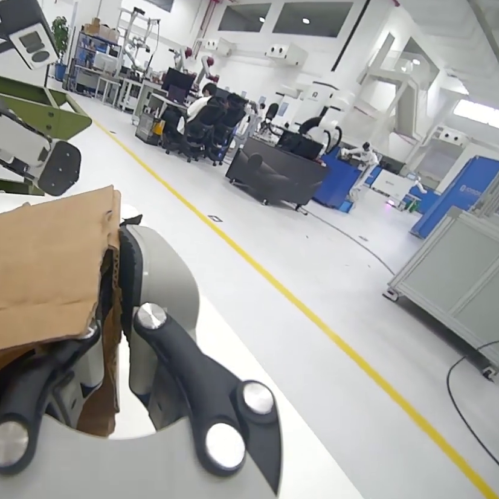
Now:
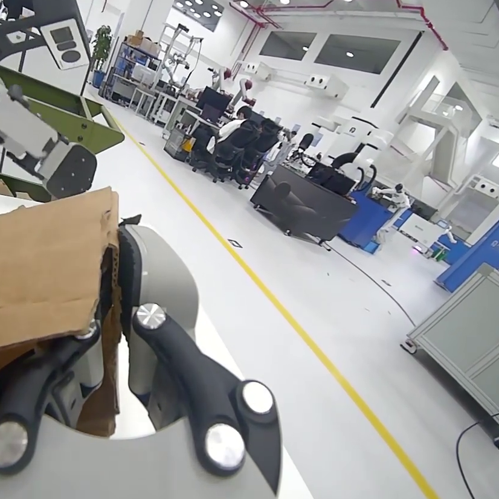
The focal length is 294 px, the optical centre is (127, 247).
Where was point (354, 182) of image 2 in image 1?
[323, 145]
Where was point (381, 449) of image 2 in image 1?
[375, 391]
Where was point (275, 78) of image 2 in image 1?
[236, 52]
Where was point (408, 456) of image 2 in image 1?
[401, 395]
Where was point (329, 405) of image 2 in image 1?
[322, 358]
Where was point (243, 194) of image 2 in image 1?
[218, 170]
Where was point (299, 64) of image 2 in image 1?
[258, 36]
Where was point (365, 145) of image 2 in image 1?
[329, 108]
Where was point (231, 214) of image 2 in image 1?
[208, 191]
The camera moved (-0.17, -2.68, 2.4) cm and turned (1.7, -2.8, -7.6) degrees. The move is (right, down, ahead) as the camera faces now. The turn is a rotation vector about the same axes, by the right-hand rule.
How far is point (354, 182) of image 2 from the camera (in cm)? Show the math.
Match in image 1: (323, 145)
Lens distortion: too large to triangulate
Estimated depth ≈ 335.5 cm
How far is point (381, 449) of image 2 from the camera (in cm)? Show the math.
Match in image 1: (375, 391)
Lens distortion: too large to triangulate
Estimated depth ≈ 125.9 cm
